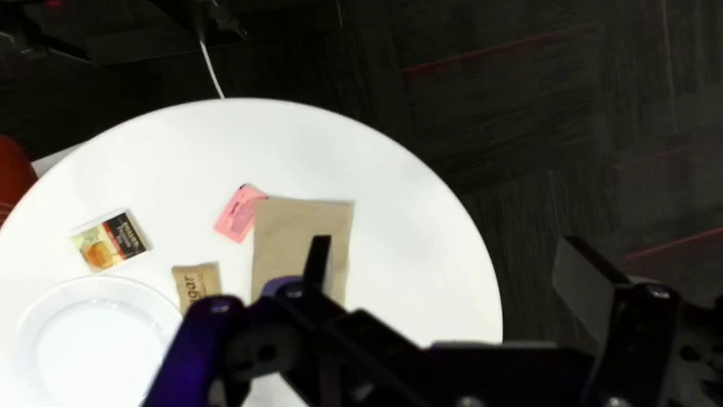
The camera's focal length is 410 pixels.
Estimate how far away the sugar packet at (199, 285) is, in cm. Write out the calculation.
Physical span ≈ 4.7 cm
Endpoints: (177, 291), (220, 281)
Span in pixels = sqrt((220 - 177)^2 + (291 - 281)^2) = 44 px
Depth = focal length * physical span / span in pixels = 410 * 4.7 / 44 = 43.8 cm
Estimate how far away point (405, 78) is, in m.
1.238
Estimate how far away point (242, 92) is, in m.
1.177
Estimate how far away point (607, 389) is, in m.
0.072
